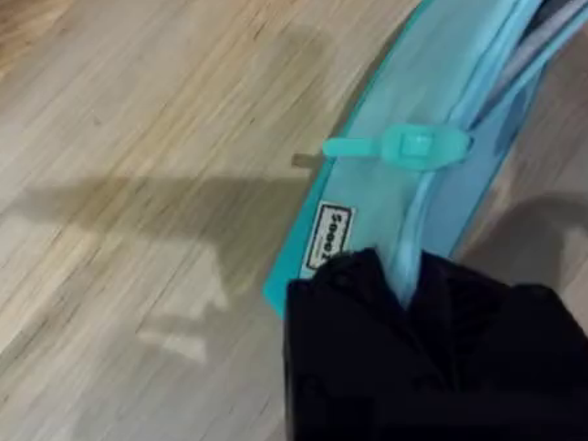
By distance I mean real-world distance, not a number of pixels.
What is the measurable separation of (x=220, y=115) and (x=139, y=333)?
0.412ft

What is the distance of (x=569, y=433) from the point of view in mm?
106

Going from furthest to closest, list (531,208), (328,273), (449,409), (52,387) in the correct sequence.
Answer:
(531,208), (52,387), (328,273), (449,409)

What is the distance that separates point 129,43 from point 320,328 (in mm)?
194

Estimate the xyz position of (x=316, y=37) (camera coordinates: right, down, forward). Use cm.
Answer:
(1.3, -10.5, 27.2)

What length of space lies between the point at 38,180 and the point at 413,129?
7.42 inches

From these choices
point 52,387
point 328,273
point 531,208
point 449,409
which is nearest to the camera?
point 449,409

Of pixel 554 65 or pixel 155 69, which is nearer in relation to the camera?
pixel 155 69

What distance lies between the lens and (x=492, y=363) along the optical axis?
135 mm

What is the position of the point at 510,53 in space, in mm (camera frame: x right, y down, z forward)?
(81, -62, 181)

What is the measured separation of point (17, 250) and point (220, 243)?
10.4 centimetres

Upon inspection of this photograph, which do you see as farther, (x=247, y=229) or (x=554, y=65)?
(x=554, y=65)

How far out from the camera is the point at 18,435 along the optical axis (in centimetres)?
23.5

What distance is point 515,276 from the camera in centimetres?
28.9

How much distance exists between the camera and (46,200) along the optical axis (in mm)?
242

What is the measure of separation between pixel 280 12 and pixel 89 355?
21.4 cm

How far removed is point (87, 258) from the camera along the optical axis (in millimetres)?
245

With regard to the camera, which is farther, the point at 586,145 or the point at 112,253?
the point at 586,145

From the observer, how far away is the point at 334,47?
0.274 m

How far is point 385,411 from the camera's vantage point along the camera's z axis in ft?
0.361

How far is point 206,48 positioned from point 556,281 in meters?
0.248

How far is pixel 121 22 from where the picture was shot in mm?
253

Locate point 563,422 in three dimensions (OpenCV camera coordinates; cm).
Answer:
(5.8, 4.3, 10.4)
